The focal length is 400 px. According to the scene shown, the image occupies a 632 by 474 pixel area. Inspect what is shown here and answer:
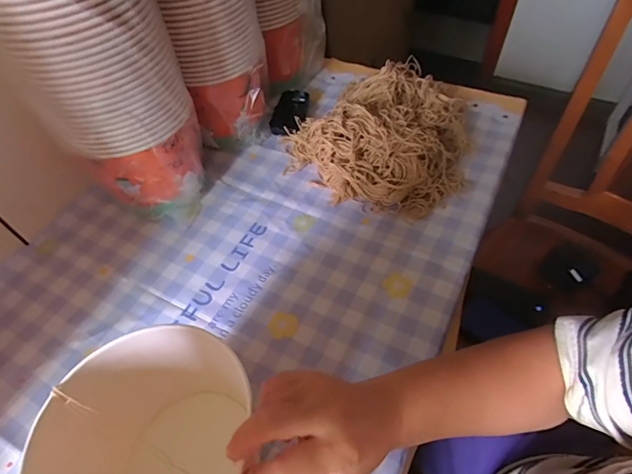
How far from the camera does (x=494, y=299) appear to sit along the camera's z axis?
0.777 m

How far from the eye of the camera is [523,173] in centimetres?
94.3

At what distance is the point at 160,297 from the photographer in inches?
20.15

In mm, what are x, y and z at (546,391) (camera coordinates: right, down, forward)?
(196, 132, 337)

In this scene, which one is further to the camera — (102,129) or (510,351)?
(102,129)

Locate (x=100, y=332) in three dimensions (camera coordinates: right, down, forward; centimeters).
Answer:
(-26.3, 11.7, 48.6)

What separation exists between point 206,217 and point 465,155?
1.349 feet

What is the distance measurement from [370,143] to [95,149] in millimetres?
363

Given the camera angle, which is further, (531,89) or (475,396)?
(531,89)

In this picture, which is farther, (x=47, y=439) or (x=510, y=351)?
(x=510, y=351)

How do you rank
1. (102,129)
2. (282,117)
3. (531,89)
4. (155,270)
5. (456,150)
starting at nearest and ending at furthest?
(102,129), (155,270), (456,150), (282,117), (531,89)

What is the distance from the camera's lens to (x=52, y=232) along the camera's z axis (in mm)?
592

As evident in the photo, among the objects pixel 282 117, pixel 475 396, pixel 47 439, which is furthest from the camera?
pixel 282 117

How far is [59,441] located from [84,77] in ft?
1.080

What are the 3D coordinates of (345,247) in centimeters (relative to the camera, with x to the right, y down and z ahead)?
(4.1, 1.5, 54.1)

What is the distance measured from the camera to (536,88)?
222.1 cm

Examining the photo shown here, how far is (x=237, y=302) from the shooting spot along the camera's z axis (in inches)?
19.69

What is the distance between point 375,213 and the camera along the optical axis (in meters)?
0.572

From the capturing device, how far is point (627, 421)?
29.7cm

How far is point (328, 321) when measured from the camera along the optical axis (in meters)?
0.473

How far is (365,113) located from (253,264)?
0.276 metres

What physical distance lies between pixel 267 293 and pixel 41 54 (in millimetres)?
337

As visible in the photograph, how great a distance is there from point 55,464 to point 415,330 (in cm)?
35.4
